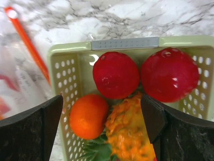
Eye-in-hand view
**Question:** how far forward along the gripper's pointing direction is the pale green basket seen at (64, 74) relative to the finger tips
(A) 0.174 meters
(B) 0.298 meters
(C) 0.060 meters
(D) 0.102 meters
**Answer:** C

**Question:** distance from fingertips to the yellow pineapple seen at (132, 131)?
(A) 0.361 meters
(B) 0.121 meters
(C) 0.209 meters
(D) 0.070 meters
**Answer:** D

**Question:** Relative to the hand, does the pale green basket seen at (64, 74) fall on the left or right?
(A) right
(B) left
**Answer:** B

